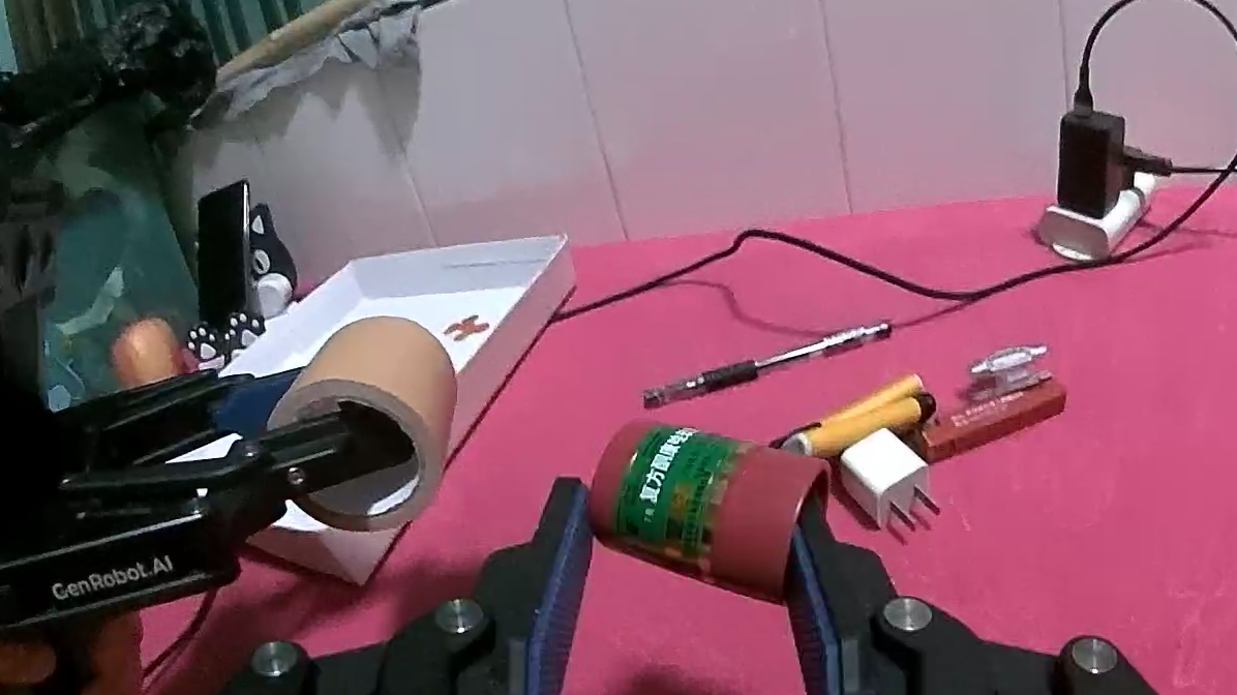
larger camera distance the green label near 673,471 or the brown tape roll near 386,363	brown tape roll
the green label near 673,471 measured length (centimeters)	2.3
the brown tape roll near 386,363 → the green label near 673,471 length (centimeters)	9.3
